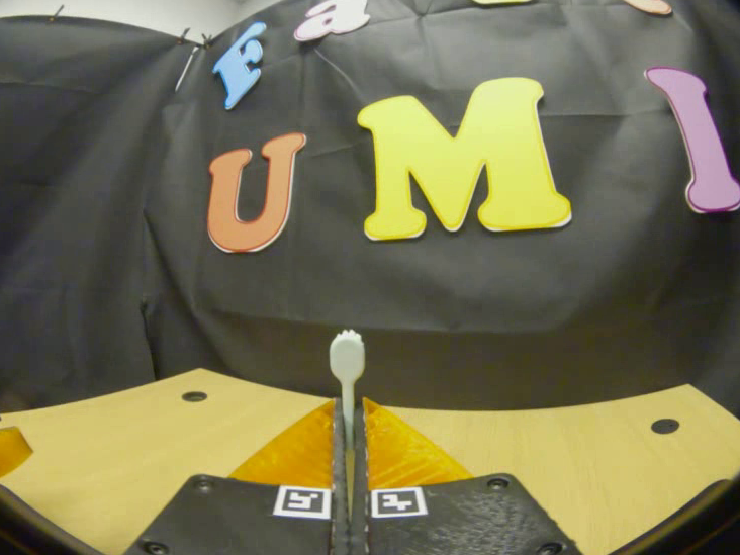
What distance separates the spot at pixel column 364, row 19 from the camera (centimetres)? roughly 60.0 centimetres
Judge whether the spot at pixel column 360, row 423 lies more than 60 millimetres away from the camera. yes
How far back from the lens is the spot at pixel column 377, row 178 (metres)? roughly 0.583 metres
